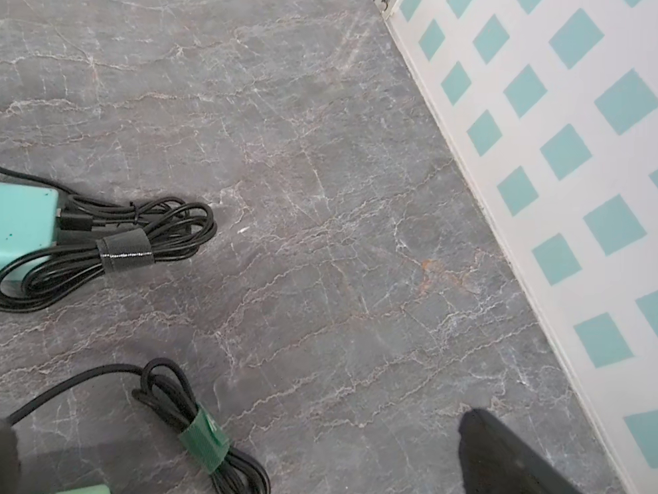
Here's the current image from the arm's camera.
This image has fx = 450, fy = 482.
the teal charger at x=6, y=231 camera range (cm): 18.5
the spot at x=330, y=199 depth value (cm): 31.8
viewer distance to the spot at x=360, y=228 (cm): 31.9
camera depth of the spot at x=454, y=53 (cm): 43.7
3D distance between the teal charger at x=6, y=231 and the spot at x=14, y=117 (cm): 9.5
